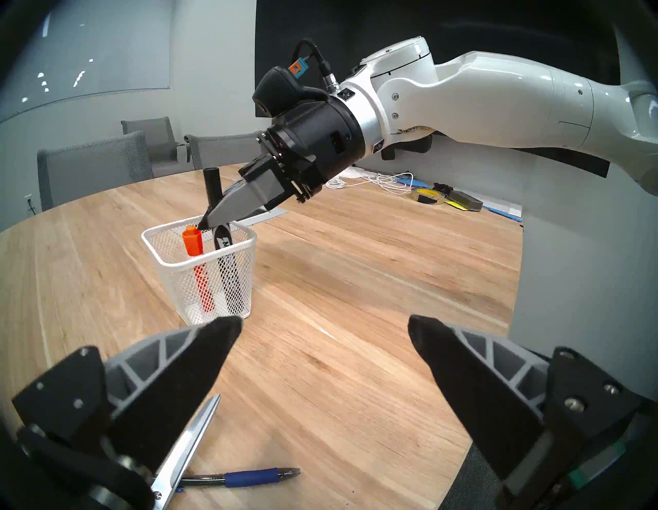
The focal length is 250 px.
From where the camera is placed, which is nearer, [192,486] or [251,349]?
[192,486]

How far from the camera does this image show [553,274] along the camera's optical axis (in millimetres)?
924

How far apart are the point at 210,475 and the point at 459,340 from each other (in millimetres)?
198

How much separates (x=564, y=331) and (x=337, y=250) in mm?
1232

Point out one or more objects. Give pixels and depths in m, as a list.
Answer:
- thick black marker [212,185]: 0.217 m

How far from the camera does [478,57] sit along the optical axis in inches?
7.95

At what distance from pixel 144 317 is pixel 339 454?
0.272 m

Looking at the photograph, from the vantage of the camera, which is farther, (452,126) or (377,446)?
(452,126)

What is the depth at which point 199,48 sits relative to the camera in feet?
5.449

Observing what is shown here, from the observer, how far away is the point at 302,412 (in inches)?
8.24

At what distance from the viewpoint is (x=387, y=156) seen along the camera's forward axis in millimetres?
1127

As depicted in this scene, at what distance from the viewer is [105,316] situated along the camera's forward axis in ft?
0.900

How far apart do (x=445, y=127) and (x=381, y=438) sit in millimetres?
297

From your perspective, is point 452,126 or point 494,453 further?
point 452,126

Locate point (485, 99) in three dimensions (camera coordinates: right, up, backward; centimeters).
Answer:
(14.5, 14.2, -20.4)

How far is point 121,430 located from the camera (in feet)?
0.142

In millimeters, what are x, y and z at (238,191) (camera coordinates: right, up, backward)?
(-79, 55, -217)

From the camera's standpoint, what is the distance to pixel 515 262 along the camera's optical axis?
1.593ft
